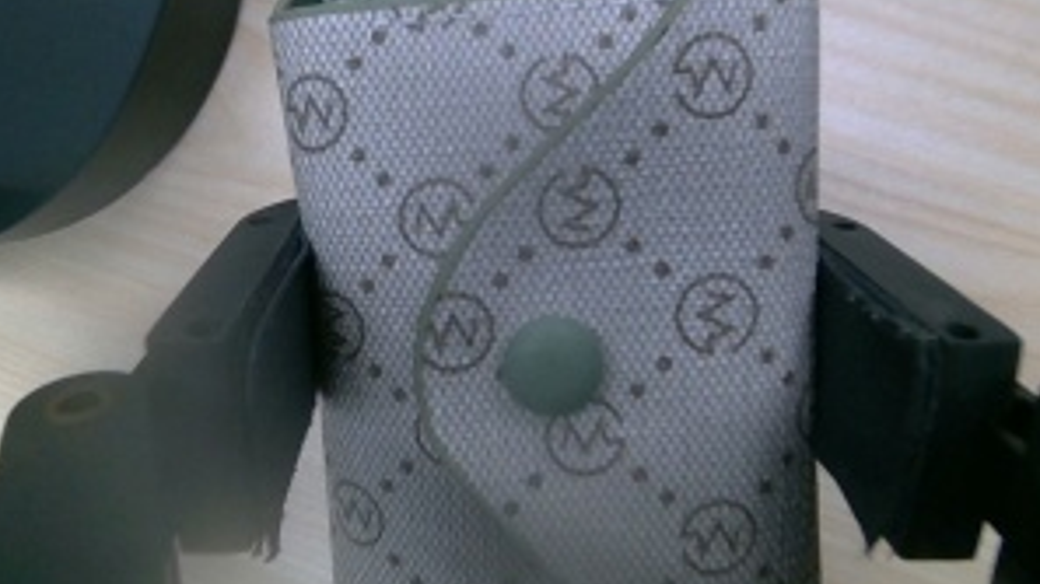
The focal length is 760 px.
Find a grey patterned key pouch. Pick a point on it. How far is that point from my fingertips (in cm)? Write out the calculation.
Where the fingertips would meet: at (535, 250), depth: about 11.2 cm
Grey patterned key pouch: at (551, 106), depth: about 7.7 cm
Forward = object depth - fingertip depth = 7.7 - 11.2 = -3.5 cm
Right of the fingertips: about -0.1 cm
Down from the fingertips: about -1.7 cm
Total distance = sqrt(forward^2 + right^2 + down^2) = sqrt((-3.5)^2 + (-0.1)^2 + (-1.7)^2) = 3.9 cm
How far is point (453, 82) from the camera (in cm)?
7.7
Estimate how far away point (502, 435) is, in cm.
8.1
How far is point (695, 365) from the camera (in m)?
0.078
